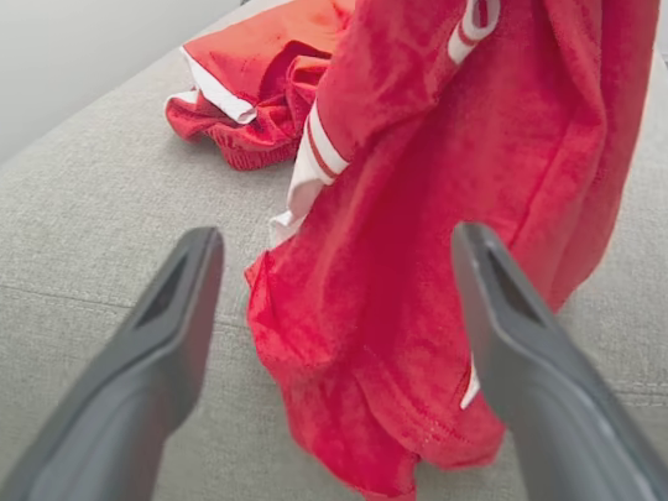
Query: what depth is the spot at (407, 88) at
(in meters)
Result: 0.193 meters
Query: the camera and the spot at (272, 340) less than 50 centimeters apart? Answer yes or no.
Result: Yes
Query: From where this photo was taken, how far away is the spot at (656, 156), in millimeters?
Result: 384 millimeters
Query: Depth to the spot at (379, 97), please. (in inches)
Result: 7.7 inches
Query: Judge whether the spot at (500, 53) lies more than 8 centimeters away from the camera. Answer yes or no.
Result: Yes
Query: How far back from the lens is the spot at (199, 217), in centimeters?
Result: 35.9 centimeters
